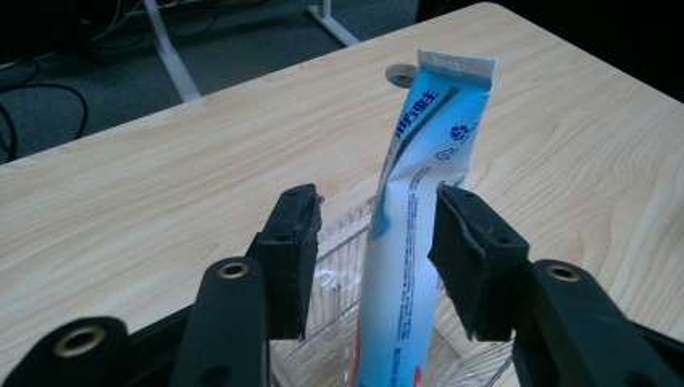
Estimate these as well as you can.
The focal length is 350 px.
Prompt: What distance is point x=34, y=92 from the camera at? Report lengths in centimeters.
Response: 131.7

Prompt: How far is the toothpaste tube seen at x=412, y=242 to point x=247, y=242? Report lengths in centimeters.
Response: 16.7

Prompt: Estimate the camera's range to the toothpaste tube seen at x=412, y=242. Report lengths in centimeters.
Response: 14.4

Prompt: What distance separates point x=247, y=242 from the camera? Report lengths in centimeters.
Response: 27.5

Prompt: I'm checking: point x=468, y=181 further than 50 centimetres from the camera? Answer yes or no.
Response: no

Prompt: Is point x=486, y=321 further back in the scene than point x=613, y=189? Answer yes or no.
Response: no

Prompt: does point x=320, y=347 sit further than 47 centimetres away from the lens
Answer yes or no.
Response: no

